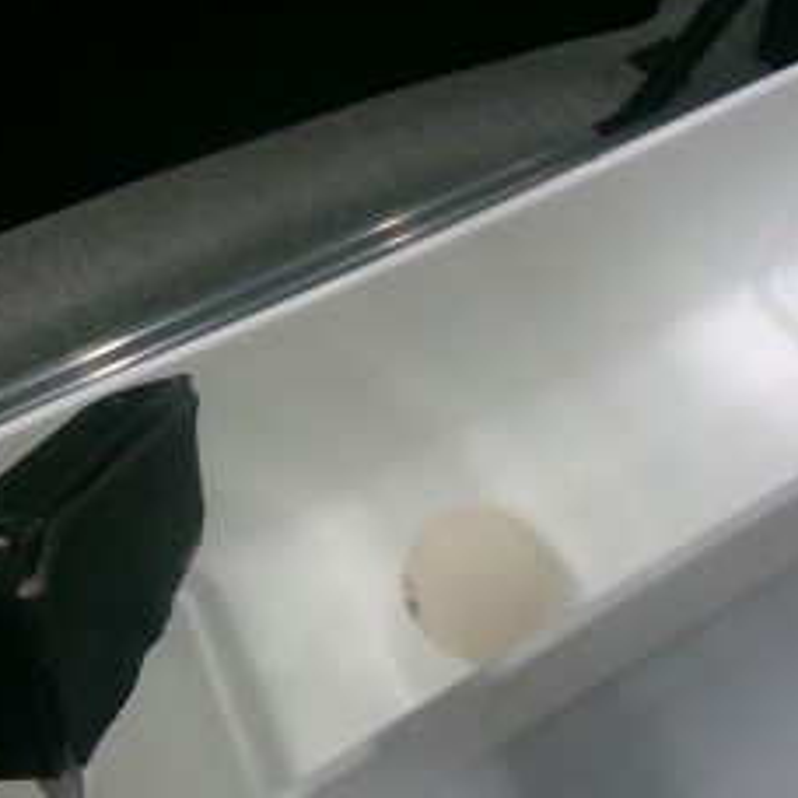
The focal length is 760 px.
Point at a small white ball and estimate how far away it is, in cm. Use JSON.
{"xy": [477, 579], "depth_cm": 23.3}
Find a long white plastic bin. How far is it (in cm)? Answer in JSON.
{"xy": [677, 341], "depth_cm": 27.2}
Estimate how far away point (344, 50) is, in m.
1.188
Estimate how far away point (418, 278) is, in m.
0.191
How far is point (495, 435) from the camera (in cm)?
25.5
